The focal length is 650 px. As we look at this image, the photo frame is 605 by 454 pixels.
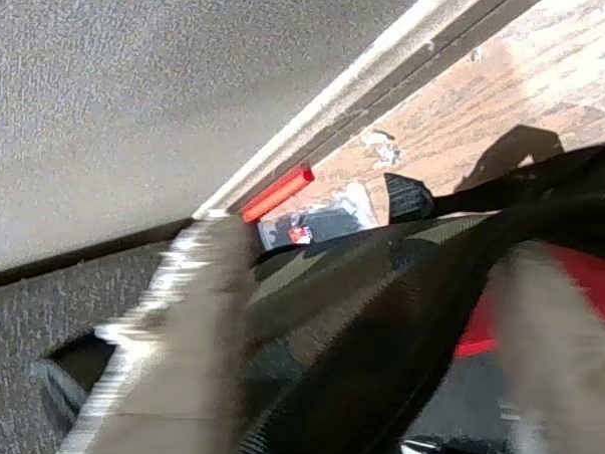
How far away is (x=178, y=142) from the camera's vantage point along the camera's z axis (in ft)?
1.462

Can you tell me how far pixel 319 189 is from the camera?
2.082 feet

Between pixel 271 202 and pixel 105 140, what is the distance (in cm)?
32.9

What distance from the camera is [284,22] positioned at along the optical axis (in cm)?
32.1

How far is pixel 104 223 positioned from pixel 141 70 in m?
0.309

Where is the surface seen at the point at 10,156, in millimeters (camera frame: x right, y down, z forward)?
(-156, -37, 356)

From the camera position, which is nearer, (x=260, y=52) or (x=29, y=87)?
(x=29, y=87)

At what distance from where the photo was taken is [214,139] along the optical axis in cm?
47.1

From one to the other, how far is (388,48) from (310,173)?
0.247m

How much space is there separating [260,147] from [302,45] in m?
0.197

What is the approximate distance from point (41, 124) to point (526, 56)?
0.905 feet

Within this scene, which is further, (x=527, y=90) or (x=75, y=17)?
(x=527, y=90)

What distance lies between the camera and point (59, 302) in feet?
2.143

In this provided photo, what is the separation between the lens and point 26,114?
0.311 m

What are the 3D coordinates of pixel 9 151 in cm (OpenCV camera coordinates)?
(-15.4, -3.9, 34.8)

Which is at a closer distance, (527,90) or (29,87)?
(29,87)

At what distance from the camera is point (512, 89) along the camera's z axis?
1.355ft

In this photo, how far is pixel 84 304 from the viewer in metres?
0.662

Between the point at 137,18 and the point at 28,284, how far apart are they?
45.4 cm

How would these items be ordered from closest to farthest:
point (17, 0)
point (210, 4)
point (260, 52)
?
point (17, 0)
point (210, 4)
point (260, 52)

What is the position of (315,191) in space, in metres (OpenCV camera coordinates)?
(0.013, -0.033, 0.641)

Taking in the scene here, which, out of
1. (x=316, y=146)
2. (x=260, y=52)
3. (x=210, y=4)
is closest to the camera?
(x=210, y=4)

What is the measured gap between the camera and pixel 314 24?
33.8 centimetres
